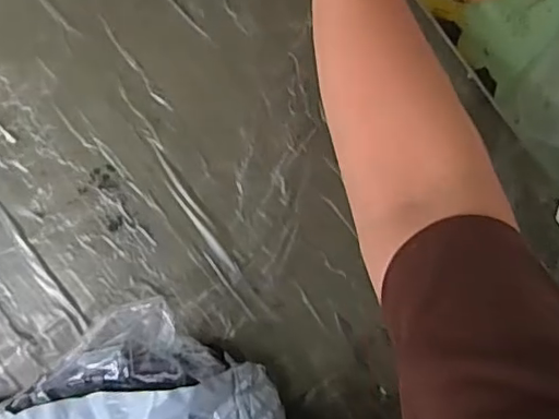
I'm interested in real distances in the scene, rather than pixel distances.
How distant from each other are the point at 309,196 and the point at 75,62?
24.2 centimetres

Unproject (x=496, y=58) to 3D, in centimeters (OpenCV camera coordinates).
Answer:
(22.7, -15.9, 64.2)

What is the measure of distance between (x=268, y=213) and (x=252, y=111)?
0.09 metres

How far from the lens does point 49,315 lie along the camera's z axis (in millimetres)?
559

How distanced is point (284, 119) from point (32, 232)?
0.808 ft

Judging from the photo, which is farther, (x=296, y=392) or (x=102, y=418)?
(x=296, y=392)

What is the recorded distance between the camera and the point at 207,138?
56.9cm

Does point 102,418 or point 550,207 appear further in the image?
point 550,207

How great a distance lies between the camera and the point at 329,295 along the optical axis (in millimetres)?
576

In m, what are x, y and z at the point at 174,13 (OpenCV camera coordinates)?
(-0.095, -0.178, 0.563)

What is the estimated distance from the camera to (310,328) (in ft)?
1.89

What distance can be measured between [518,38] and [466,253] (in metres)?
0.41

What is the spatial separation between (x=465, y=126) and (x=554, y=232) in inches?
10.67

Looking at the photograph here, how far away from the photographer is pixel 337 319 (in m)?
0.57

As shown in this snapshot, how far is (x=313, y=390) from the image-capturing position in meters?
0.57

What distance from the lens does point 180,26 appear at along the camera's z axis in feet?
1.85

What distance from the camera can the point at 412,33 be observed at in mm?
402

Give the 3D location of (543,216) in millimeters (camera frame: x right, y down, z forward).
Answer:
(255, 6, 597)

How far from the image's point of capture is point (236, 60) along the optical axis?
566 millimetres

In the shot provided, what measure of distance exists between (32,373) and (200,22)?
0.34m
